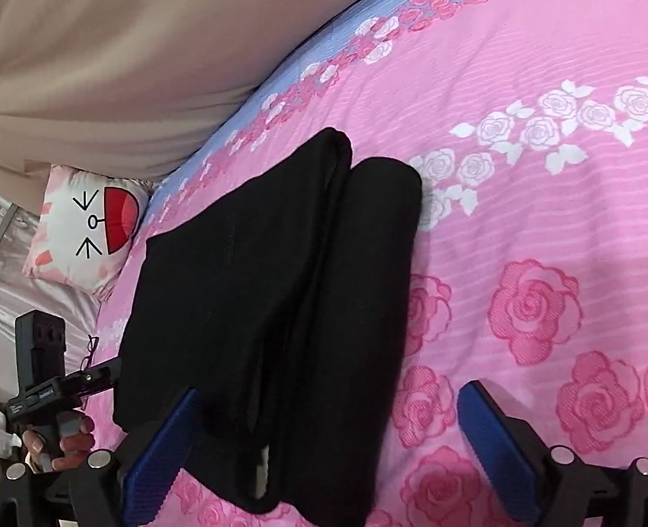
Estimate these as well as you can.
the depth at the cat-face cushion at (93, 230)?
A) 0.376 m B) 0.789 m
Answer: B
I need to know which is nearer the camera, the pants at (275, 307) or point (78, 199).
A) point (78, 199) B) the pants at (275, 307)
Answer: B
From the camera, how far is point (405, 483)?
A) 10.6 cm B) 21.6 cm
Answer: A
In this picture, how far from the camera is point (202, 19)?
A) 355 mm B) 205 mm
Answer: A
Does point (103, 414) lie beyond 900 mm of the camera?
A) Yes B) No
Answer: B
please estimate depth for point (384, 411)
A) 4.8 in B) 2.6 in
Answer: A
